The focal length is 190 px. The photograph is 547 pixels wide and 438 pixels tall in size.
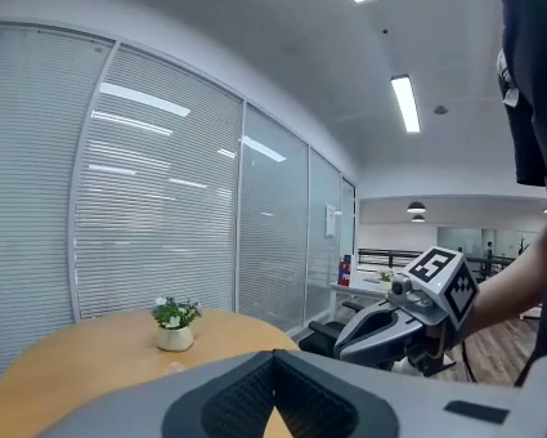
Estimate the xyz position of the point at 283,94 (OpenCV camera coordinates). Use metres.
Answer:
(0.124, -1.456, 2.123)

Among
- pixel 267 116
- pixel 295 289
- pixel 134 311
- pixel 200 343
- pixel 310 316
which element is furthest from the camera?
pixel 310 316

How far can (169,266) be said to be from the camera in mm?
1092

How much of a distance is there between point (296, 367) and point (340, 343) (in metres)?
0.156

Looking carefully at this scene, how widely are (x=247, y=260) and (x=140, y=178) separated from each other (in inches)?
39.63

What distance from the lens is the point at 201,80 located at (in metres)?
1.349

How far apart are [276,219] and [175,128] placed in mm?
1158

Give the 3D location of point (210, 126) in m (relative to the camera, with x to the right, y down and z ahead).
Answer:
(-0.470, -0.712, 1.400)

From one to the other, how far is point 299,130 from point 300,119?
182 mm

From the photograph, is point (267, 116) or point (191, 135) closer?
point (191, 135)

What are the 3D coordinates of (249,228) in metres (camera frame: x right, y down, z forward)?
(-0.206, 0.079, 1.618)

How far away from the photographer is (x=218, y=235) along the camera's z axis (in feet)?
4.567

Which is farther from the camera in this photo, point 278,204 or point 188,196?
point 278,204

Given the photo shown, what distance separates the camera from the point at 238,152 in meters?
1.588

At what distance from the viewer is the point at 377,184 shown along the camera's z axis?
367.1 cm

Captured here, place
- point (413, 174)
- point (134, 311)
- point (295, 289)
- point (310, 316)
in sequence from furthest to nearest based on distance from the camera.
point (413, 174), point (310, 316), point (295, 289), point (134, 311)

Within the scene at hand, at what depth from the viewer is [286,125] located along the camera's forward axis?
208.3 centimetres

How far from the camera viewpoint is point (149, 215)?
3.417ft

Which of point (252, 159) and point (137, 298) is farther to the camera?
point (252, 159)

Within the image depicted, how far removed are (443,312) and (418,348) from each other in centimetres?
5.5

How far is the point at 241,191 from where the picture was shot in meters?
1.583

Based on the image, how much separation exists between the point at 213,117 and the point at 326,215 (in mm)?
1941

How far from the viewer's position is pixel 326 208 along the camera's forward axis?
9.000ft
